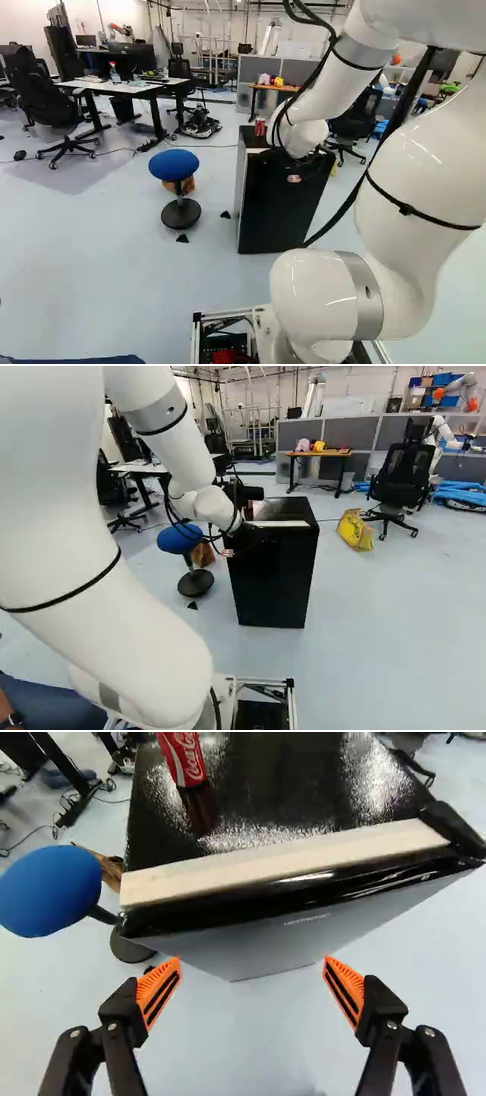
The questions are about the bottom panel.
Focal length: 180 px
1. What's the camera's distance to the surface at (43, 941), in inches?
Looks like 42.8 inches.
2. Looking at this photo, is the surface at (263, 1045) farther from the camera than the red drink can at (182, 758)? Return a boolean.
true
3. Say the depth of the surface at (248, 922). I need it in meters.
Close to 0.237 meters.
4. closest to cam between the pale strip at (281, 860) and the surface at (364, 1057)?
The pale strip at (281, 860), I think.
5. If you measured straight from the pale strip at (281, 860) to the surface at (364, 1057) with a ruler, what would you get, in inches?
Around 38.9 inches.
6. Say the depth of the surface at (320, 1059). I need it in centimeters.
78.9 centimeters, roughly.
